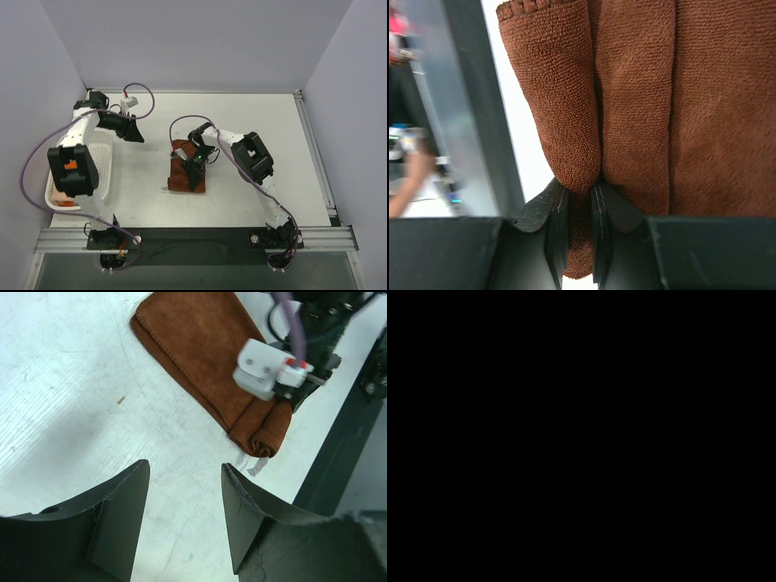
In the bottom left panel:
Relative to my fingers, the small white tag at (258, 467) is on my right.
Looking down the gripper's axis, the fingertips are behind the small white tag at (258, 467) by 13.0 centimeters.
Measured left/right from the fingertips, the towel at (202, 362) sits 1.6 centimeters to the right.
